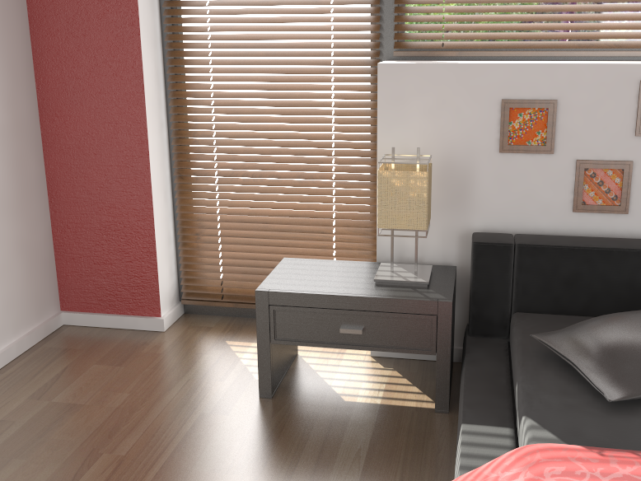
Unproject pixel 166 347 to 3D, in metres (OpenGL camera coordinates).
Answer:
(-0.67, -0.46, -3.20)

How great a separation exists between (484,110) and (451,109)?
0.39 feet

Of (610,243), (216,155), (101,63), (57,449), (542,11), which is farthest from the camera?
(216,155)

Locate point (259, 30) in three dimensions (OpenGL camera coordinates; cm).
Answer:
(-26, 89, -308)

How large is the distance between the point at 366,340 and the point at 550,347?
65 centimetres

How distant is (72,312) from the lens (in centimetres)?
344

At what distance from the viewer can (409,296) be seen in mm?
2533

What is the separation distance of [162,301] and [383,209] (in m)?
1.28

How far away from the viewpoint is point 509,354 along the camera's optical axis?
2678mm

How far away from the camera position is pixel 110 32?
120 inches

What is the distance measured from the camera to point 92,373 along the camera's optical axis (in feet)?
9.73

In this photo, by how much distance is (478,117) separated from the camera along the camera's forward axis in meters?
2.72

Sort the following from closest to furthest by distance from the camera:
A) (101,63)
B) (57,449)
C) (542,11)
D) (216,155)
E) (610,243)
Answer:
(57,449)
(610,243)
(542,11)
(101,63)
(216,155)

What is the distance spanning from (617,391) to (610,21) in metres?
1.58

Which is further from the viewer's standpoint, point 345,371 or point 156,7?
point 156,7

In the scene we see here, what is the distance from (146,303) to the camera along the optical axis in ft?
11.0

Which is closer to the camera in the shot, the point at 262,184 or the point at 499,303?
the point at 499,303

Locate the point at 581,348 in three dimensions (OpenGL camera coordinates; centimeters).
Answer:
(78, -32, -217)

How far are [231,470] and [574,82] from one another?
179 cm

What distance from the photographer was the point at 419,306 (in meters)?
2.51

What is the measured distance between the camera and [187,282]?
3483 millimetres

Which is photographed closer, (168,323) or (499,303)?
(499,303)

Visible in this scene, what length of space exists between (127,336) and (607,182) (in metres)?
2.14
